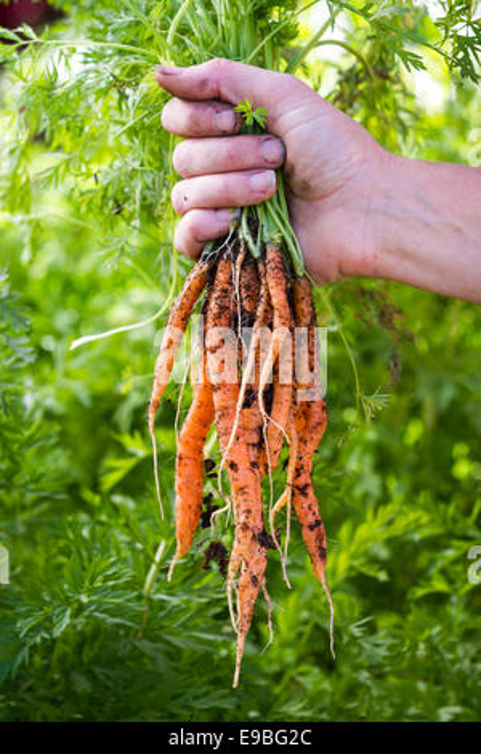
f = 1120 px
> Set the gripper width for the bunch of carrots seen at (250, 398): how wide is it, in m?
0.086 m
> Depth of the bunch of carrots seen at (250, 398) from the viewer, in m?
0.551 m
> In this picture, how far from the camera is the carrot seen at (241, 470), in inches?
21.7 in
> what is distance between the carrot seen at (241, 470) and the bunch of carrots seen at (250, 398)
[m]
0.036 m
